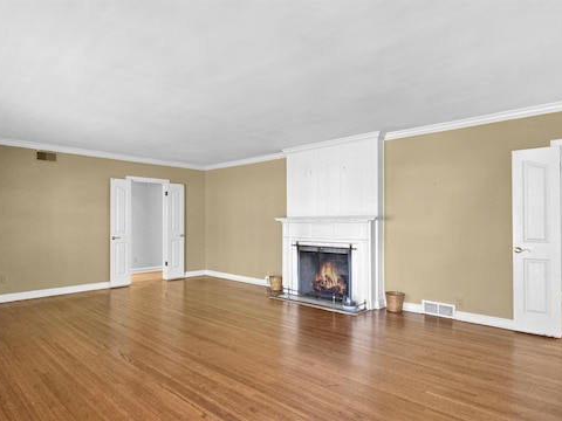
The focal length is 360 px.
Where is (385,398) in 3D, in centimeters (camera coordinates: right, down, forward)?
(78, 142, 279)

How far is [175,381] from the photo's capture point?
114 inches

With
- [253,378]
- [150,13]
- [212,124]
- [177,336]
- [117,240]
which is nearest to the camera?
[150,13]

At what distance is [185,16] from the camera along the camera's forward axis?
2232 mm

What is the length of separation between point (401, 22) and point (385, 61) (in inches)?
23.1

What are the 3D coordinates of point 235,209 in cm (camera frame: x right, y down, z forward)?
(-103, -1, 798)

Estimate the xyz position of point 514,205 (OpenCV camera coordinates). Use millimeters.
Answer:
(2792, -64, 4614)

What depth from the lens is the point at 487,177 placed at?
4.85 m

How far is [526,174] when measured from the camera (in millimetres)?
4535

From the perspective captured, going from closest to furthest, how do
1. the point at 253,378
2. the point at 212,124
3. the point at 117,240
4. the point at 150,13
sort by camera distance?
the point at 150,13
the point at 253,378
the point at 212,124
the point at 117,240

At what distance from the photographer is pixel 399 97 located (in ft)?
13.0

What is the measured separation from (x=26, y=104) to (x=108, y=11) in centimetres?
247

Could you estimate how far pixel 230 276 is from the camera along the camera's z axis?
7986 mm

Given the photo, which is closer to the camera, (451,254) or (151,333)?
(151,333)

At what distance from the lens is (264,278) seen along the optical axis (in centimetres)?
734

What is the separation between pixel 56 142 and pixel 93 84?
10.3 ft

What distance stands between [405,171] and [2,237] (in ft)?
21.2

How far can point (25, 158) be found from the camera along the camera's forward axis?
5690 mm

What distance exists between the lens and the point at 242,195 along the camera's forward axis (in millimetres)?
7828

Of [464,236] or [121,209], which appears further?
[121,209]

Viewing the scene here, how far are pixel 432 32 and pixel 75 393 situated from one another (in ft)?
12.3

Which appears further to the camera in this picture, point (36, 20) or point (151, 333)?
point (151, 333)

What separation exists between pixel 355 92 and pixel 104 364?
3621 mm
